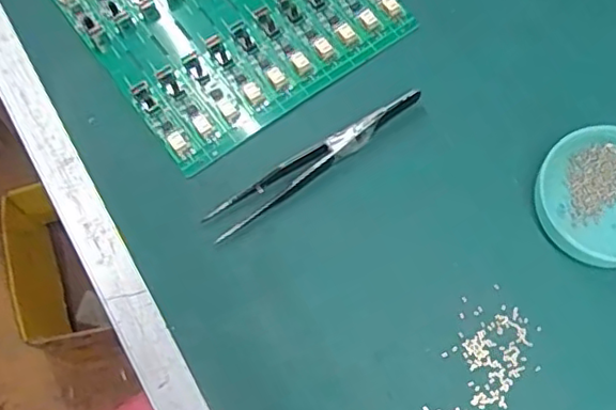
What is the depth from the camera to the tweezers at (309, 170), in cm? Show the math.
Opposite edges: (216, 238), (421, 97)
Actual size across the view ≈ 11.5 cm
Size in the image = √((421 − 216)² + (238 − 97)²) = 249 px
Focal length ≈ 640 px
Depth = focal length × actual size ÷ size in the image = 640 × 11.5 ÷ 249 = 29.6 cm
